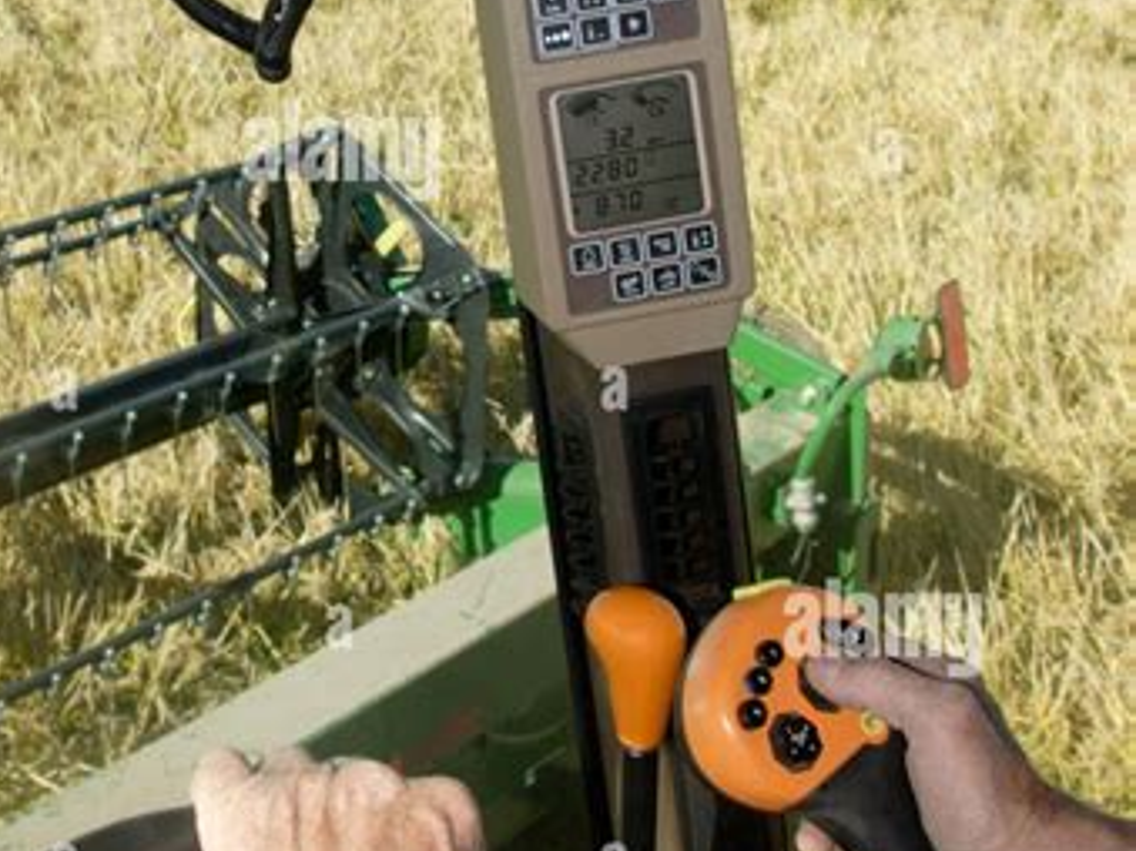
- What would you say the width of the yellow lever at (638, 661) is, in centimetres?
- 4.3cm
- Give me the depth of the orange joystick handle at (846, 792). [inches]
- 51.6in
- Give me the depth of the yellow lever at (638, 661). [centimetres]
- 149.1cm
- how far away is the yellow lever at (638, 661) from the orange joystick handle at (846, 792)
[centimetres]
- 19.6cm
